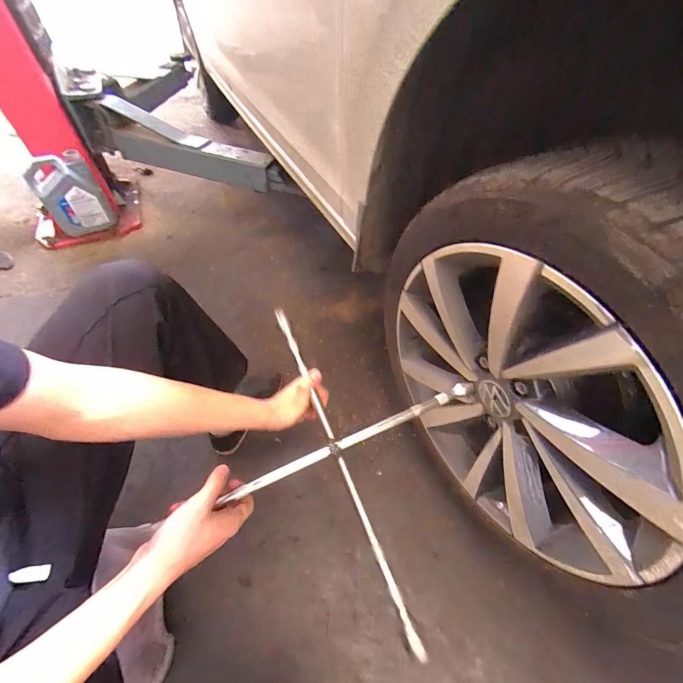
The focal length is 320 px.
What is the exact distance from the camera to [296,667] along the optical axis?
1.876 feet

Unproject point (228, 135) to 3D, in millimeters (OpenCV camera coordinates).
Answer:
(-759, -1385, 2128)

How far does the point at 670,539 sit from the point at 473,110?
21.67 inches

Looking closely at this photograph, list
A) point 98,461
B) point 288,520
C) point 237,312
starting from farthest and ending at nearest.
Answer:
point 237,312 > point 288,520 > point 98,461

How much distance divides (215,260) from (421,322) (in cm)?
101.5

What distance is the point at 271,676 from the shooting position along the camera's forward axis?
563 millimetres

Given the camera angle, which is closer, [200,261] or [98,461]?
[98,461]

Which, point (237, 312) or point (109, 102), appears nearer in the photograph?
point (237, 312)

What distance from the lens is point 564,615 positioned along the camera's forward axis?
0.622 metres

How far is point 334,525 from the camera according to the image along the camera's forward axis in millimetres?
718

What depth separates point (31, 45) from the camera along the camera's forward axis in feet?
3.234

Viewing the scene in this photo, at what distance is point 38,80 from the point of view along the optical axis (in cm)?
103.7

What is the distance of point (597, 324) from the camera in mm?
279

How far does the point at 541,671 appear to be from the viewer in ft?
1.898

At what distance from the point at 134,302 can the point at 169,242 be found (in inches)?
43.05

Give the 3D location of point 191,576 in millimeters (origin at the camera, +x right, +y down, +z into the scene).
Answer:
(-307, 481, 648)

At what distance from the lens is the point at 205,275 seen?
4.085ft

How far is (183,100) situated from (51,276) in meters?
1.674

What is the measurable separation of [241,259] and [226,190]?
16.55 inches

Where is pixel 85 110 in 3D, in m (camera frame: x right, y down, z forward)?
(-0.930, -0.839, 1.151)

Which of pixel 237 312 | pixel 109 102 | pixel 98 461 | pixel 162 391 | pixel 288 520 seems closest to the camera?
pixel 162 391

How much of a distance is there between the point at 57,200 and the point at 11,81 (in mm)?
354

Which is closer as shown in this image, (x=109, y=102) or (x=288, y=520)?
(x=288, y=520)
